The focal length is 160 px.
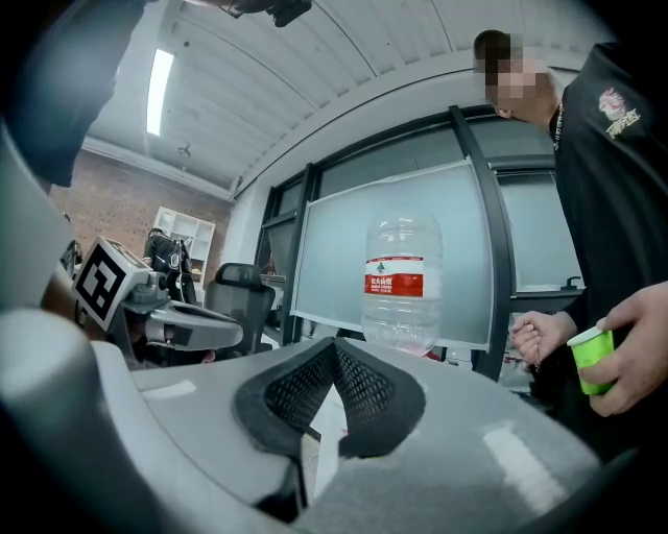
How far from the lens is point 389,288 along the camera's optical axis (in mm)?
370

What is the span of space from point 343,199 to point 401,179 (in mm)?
519

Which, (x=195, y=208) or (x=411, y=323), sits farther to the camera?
(x=195, y=208)

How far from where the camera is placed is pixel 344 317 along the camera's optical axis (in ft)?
3.795

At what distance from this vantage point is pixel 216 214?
2325mm

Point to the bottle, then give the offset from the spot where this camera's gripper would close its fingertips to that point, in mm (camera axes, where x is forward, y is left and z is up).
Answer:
(404,278), offset (247, -167, 16)

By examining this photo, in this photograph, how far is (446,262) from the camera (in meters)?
0.821

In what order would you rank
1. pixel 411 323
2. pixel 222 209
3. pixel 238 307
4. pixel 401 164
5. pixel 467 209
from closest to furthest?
pixel 411 323 → pixel 467 209 → pixel 238 307 → pixel 401 164 → pixel 222 209

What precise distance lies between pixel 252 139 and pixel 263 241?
1.345 meters

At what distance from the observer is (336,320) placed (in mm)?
1191

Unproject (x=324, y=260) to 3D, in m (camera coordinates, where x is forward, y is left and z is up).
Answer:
(1.375, 0.103, 0.026)

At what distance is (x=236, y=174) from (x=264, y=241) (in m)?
1.373

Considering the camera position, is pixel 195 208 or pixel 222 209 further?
pixel 222 209

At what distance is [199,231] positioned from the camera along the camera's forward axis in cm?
201.3

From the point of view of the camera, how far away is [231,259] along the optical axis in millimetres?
1993

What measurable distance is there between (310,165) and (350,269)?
1.358 meters

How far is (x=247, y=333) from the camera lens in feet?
2.949

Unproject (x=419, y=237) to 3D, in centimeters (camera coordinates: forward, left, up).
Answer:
(36.8, -20.8, 6.5)
